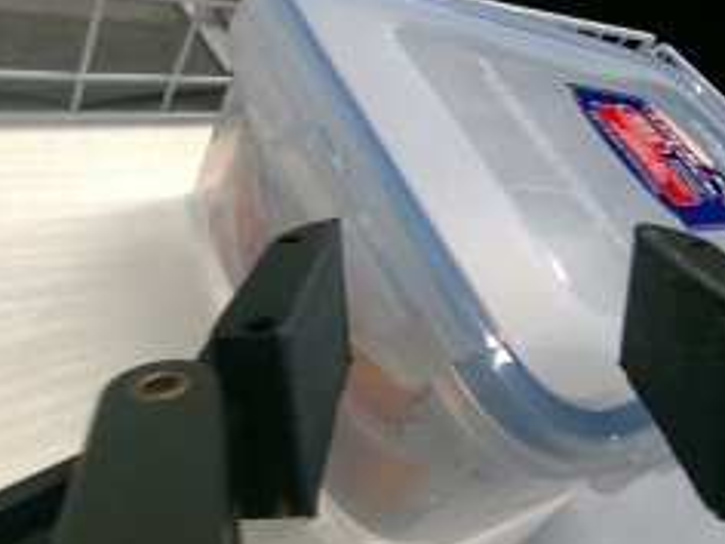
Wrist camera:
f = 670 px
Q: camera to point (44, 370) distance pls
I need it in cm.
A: 34.2
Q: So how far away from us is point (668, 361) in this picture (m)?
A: 0.089
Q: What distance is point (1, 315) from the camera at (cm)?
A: 35.3
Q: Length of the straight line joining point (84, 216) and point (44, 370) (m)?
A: 0.110
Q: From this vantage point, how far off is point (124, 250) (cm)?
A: 41.4
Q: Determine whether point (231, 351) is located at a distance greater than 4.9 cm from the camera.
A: Yes.
